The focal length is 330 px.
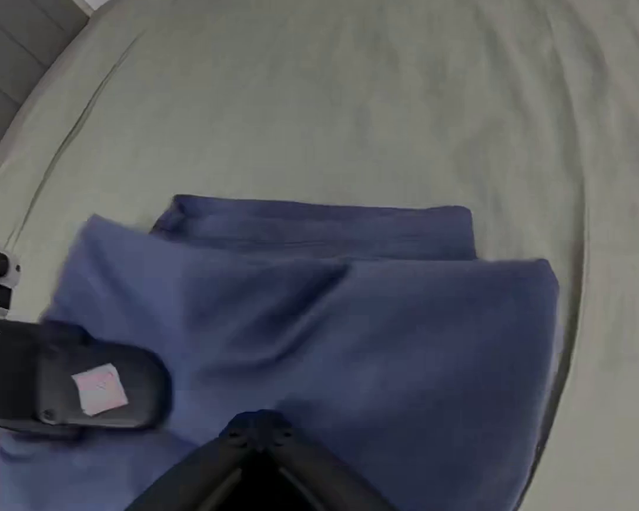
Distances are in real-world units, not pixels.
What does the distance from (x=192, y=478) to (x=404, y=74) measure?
222 mm

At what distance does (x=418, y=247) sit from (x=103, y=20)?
947 mm

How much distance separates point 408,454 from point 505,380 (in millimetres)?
43

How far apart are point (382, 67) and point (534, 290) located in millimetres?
160

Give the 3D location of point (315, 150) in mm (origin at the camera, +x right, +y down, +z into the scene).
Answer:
(-1, -58, 180)

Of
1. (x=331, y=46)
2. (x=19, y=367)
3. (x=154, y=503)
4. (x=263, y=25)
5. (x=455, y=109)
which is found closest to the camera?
(x=154, y=503)

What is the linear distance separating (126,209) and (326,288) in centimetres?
16.9

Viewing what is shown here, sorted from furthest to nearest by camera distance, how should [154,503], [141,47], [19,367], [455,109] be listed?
[141,47], [455,109], [19,367], [154,503]

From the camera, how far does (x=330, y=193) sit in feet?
0.55

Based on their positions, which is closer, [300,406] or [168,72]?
[300,406]

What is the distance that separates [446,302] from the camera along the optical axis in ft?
0.39

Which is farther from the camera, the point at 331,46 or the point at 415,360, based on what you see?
the point at 331,46

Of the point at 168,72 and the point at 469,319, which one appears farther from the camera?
the point at 168,72

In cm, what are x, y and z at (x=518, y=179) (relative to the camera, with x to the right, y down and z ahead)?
(9.6, -3.7, 14.1)

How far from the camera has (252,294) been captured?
0.13m

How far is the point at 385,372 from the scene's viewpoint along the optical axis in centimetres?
11.7

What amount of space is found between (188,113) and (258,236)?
0.470 ft

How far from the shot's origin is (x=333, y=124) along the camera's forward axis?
18.5 cm

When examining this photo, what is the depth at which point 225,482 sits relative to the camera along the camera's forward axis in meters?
0.06

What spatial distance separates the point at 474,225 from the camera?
0.14 meters

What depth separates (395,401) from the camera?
0.11 meters

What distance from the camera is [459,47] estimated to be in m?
0.18

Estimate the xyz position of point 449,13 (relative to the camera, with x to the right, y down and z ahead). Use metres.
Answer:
(0.107, -0.181, 0.203)
